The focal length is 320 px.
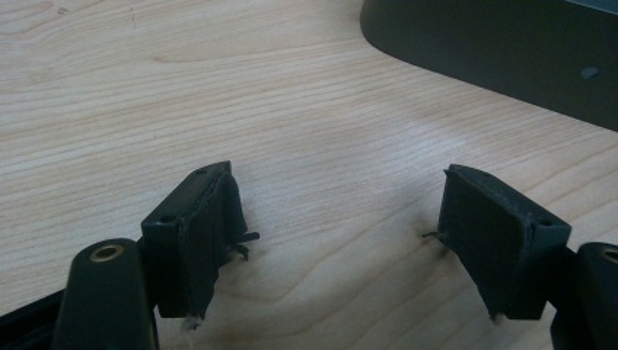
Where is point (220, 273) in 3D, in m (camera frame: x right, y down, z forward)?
(-0.026, 0.030, 0.096)

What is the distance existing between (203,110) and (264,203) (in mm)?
47

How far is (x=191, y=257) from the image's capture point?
0.211 feet

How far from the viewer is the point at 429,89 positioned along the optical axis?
130 millimetres

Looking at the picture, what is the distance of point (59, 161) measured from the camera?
0.11 m

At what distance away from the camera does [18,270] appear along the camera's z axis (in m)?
0.10

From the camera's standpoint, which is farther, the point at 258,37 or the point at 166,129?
the point at 258,37

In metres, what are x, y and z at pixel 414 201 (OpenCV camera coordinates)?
(0.036, 0.009, 0.107)

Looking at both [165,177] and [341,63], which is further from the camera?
[341,63]

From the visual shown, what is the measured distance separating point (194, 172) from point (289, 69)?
6.9 centimetres

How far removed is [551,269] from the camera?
6.3cm

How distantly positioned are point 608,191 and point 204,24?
6.85 inches

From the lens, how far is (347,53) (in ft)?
0.45

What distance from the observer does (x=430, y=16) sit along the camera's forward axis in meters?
0.12

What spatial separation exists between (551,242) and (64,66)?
17.5 cm

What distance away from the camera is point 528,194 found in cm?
10.9
